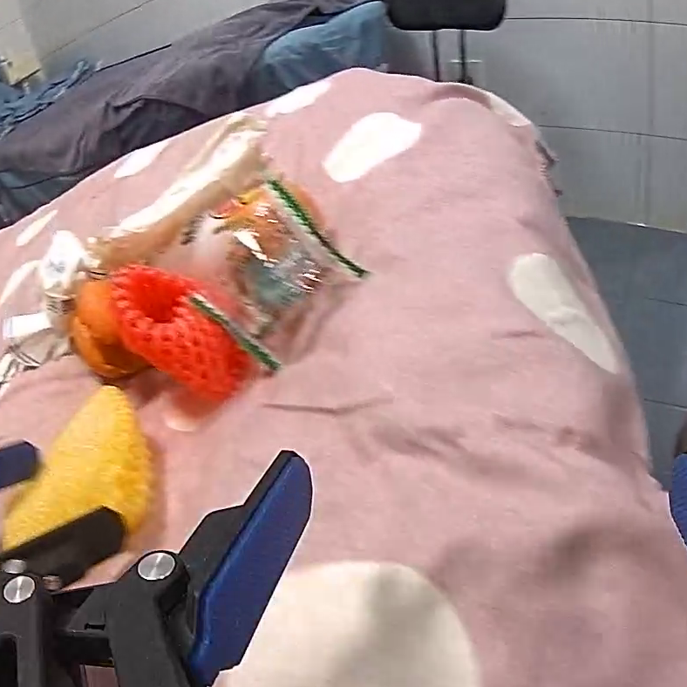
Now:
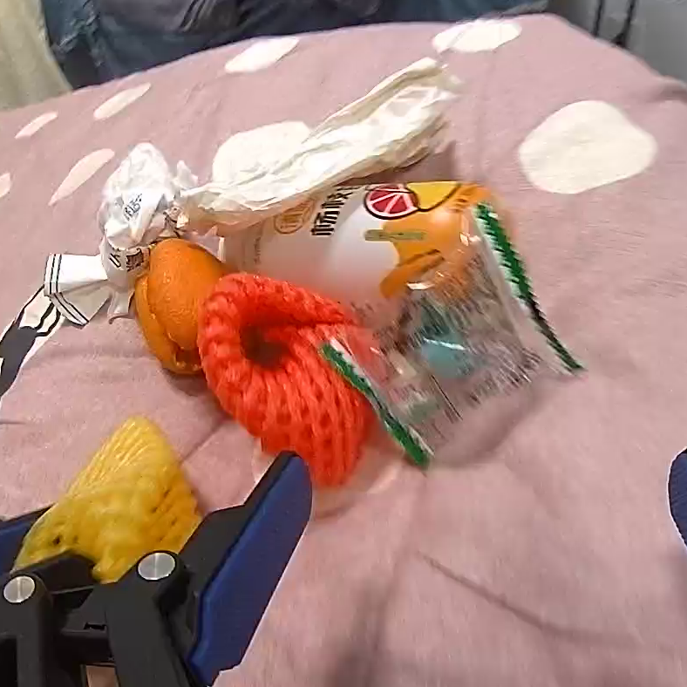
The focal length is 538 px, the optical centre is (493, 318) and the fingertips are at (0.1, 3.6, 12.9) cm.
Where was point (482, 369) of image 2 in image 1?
[302, 296]
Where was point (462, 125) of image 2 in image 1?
[287, 160]
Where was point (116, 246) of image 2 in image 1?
[53, 295]
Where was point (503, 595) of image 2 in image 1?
[311, 405]
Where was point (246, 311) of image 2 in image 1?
[139, 287]
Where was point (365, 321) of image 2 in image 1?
[220, 285]
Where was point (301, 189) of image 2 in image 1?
[167, 213]
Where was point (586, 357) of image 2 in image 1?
[369, 264]
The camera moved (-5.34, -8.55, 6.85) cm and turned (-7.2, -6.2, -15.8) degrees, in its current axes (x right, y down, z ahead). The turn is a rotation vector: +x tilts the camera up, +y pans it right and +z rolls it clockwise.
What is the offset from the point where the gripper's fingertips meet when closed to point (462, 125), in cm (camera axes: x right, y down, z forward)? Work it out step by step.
In image 1: (287, 160)
Lens distortion: too large to triangulate
Depth ≈ 29.4 cm
Right of the camera ≈ -1.8 cm
Down from the camera ≈ -11.1 cm
From the fingertips = (right, down, depth) − fingertips = (-1.8, -11.1, 29.4) − (0.1, 3.6, 12.9) = (-1.9, -14.7, 16.5) cm
Between the fingers? no
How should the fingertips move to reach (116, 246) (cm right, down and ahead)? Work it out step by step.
In image 1: (53, 295)
Lens distortion: too large to triangulate
Depth ≈ 20.8 cm
Right of the camera ≈ -17.9 cm
Down from the camera ≈ -3.5 cm
From the fingertips = (right, down, depth) − fingertips = (-17.9, -3.5, 20.8) − (0.1, 3.6, 12.9) = (-18.0, -7.1, 7.9) cm
Between the fingers? no
